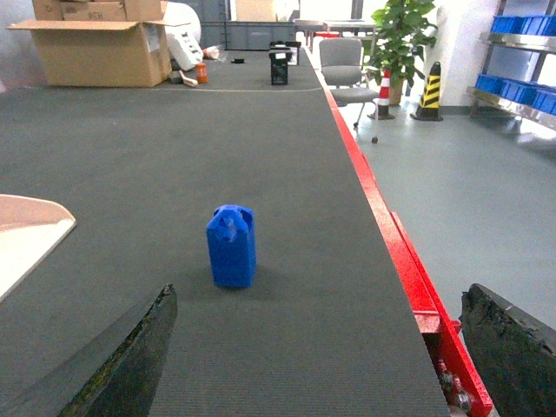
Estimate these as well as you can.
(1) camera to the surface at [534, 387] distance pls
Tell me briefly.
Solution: Looks like 7.4 centimeters.
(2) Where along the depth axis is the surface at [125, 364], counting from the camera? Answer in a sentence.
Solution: The surface at [125, 364] sits about 7.1 centimeters away.
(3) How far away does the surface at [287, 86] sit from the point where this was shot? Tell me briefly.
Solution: Depth: 152.9 centimeters.
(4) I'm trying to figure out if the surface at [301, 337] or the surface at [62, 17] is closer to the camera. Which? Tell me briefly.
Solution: Closer: the surface at [301, 337]
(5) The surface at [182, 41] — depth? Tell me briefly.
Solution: Somewhere near 184.0 centimeters.
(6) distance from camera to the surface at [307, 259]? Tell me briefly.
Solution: Roughly 46.2 centimeters from the viewpoint.
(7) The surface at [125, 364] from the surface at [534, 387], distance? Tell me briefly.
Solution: Roughly 8.7 centimeters.
